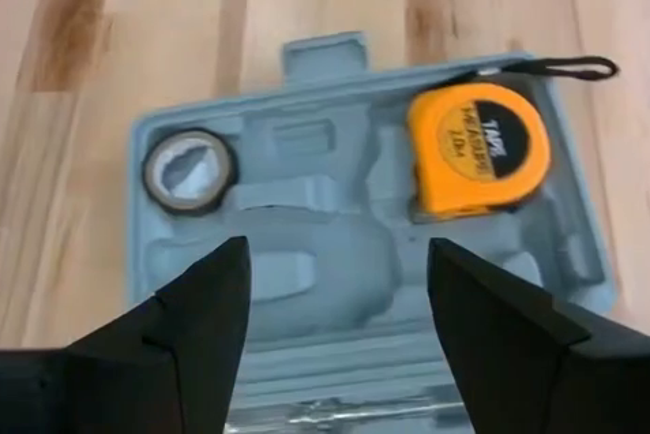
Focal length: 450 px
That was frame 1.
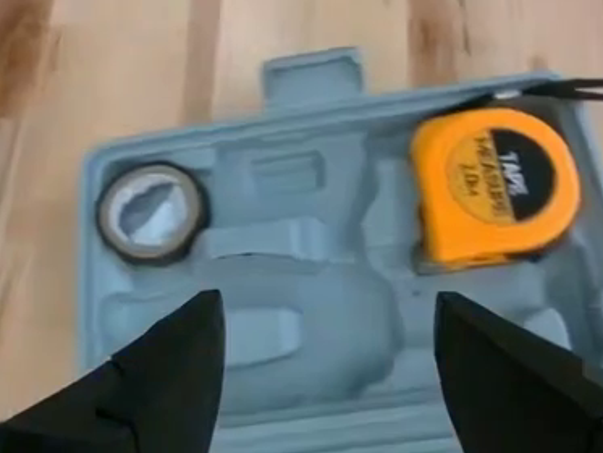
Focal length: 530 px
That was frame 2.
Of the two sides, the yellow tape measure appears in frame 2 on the right.
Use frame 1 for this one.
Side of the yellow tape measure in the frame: right.
